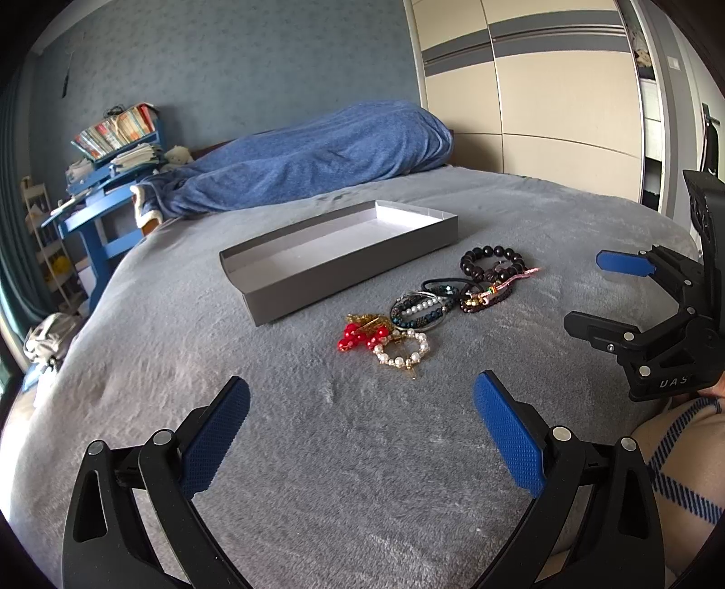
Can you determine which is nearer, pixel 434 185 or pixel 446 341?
pixel 446 341

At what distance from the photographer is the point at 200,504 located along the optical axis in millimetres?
103

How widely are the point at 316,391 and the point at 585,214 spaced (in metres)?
0.611

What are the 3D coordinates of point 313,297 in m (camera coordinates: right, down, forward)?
(-0.049, -0.002, 0.273)

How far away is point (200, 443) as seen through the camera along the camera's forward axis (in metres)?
0.066

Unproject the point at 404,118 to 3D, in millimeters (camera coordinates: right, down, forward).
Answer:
(183, -796, 1029)

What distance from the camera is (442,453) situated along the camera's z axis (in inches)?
4.87

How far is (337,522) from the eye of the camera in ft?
0.323

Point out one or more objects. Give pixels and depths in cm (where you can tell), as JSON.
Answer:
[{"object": "big black bead bracelet", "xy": [492, 259]}, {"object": "wardrobe", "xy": [544, 91]}, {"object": "rumpled blue blanket", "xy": [317, 159], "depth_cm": 100.2}, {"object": "pearl bracelet", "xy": [403, 352]}, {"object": "shallow grey box", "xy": [345, 277], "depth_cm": 28.5}, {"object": "plaid sleeve", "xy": [680, 476]}]

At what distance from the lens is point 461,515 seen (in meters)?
0.091

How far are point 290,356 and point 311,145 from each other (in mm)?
1119

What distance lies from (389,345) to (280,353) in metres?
0.088

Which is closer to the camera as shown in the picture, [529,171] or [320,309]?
[320,309]

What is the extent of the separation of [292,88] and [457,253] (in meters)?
1.831

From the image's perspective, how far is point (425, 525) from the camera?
0.300ft

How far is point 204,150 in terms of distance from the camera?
1368 millimetres

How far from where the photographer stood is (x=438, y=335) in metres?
0.207

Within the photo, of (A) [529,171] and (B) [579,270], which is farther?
(A) [529,171]
